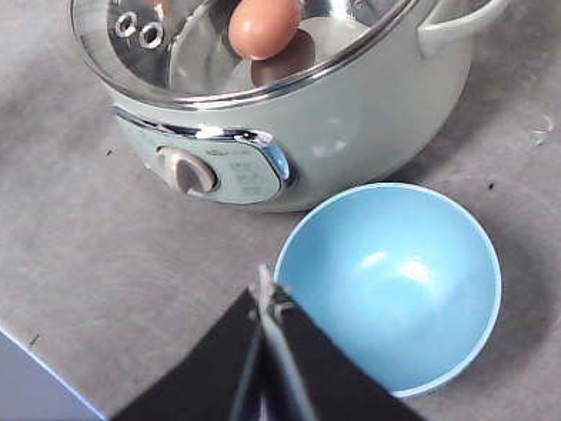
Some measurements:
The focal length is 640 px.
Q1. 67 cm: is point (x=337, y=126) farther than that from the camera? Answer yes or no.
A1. no

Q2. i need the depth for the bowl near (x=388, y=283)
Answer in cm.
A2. Looks like 39.5 cm.

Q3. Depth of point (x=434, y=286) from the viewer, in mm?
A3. The camera is 384 mm from point (x=434, y=286).

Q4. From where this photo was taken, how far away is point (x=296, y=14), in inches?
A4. 16.9 in or so.

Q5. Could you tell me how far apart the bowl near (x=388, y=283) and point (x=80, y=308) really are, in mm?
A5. 222 mm or so.

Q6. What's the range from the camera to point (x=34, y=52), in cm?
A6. The depth is 62.8 cm.

